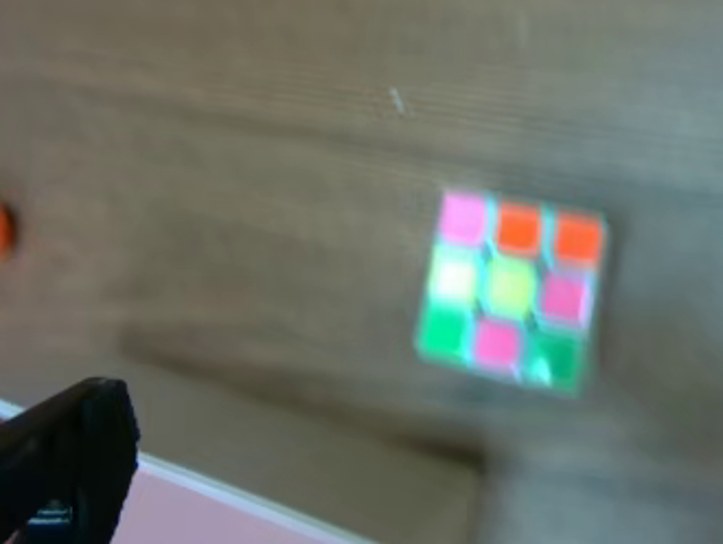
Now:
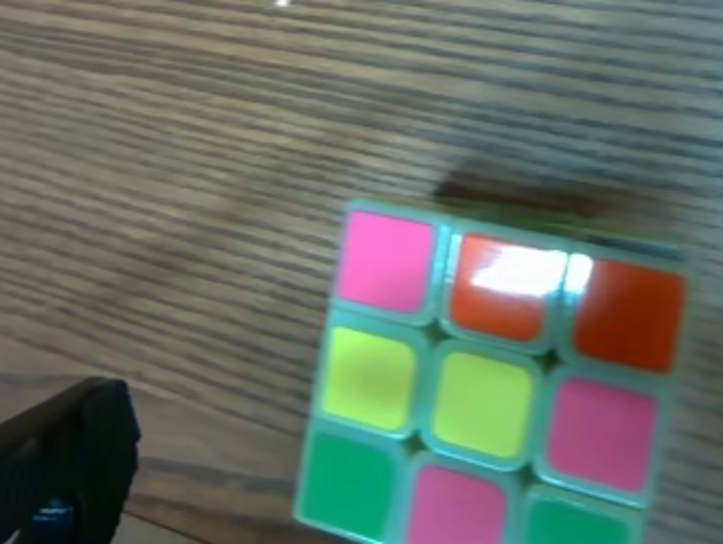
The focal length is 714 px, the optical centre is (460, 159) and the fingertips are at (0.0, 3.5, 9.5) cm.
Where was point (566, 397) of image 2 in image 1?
[548, 281]
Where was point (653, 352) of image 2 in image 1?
[587, 257]
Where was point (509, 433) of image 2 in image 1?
[522, 300]
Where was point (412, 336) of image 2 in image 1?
[477, 260]
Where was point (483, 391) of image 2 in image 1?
[510, 282]
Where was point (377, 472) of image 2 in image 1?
[460, 325]
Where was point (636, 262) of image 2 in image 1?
[580, 218]
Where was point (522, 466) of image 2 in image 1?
[528, 315]
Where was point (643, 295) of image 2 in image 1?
[582, 232]
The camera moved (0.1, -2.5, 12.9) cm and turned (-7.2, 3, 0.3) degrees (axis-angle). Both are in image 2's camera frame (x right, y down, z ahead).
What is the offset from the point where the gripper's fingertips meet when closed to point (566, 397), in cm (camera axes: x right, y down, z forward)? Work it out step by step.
Same point in image 1: (548, 281)
Lens distortion: small
Without the rotation = (548, 281) rotated by (7.2, -3, -0.3) degrees = (510, 189)
Disparity in y = 189 − 397 = -208 px
Pixels from centre = 189 − 159 = 30 px
Depth = (focal length × move down − pixels from centre × move ahead) / disparity = (714 × (-2.5) − 30 × 12.9) / (-208) = (-1785 − 387) / (-208) = -2172 / (-208) = 10.4 cm
Right of the camera = (x − centre x) × depth / focal length = (566 − 460) × 10.4 / 714 = 1.5 cm
Down from the camera = (y − centre y) × depth / focal length = (397 − 159) × 10.4 / 714 = 3.5 cm
From the fingertips = (right, down, depth) − fingertips = (1.5, 3.5, 10.4) − (0.0, 3.5, 9.5) = (1.5, 0.0, 0.9) cm
Between the fingers? maybe
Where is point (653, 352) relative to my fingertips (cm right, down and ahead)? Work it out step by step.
Same point in image 1: (587, 257)
Lens distortion: small
Without the rotation = (587, 257) rotated by (7.2, -3, -0.3) degrees = (548, 166)
Disparity in y = 166 − 352 = -186 px
Pixels from centre = 166 − 159 = 7 px
Depth = (focal length × move down − pixels from centre × move ahead) / disparity = (714 × (-2.5) − 7 × 12.9) / (-186) = (-1785 − 90.3) / (-186) = -1875.3 / (-186) = 10.1 cm
Right of the camera = (x − centre x) × depth / focal length = (653 − 460) × 10.1 / 714 = 2.7 cm
Down from the camera = (y − centre y) × depth / focal length = (352 − 159) × 10.1 / 714 = 2.7 cm
From the fingertips = (right, down, depth) − fingertips = (2.7, 2.7, 10.1) − (0.0, 3.5, 9.5) = (2.7, -0.8, 0.6) cm
Between the fingers? maybe
